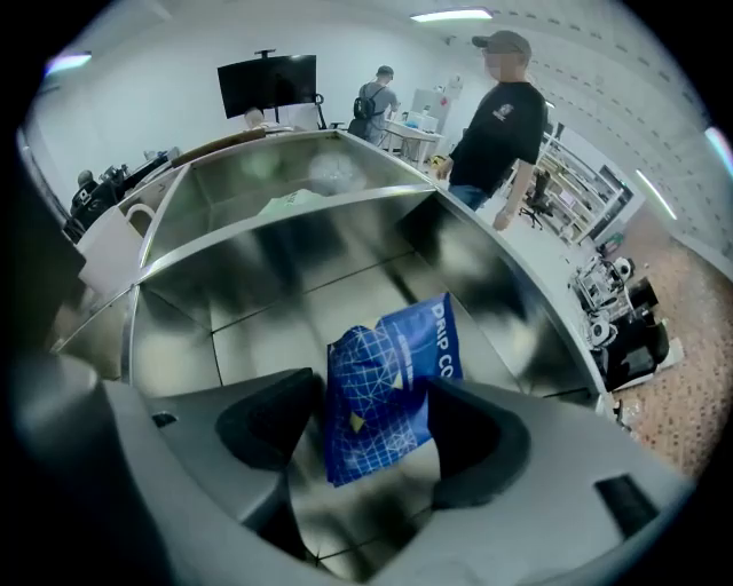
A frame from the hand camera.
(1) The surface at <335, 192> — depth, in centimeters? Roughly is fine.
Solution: 25 cm
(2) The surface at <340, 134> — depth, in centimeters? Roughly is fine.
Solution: 20 cm
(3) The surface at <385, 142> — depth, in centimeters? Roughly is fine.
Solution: 277 cm
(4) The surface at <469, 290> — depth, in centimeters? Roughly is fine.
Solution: 15 cm
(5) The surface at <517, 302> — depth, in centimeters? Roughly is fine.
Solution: 11 cm
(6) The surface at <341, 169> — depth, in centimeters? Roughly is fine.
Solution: 25 cm
